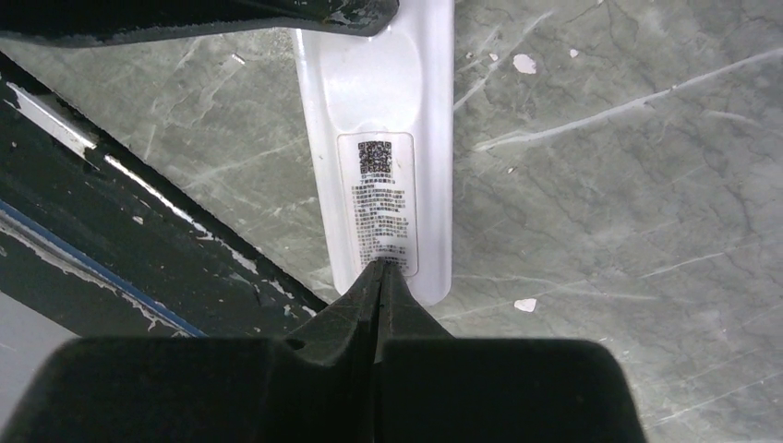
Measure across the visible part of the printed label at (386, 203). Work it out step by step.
Actual span: about 2.4 cm
Opposite edges: (346, 205), (416, 202)
Span in pixels = sqrt((416 - 346)^2 + (205 - 202)^2) = 70 px
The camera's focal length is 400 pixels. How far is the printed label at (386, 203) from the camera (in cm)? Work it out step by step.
Distance = focal length * actual span / span in pixels = 400 * 2.4 / 70 = 13.7 cm
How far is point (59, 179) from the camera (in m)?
0.171
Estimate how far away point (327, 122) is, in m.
0.127
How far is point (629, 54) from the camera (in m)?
0.127
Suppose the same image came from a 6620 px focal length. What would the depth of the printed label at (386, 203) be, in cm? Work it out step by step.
Distance = focal length * actual span / span in pixels = 6620 * 2.4 / 70 = 227.0 cm
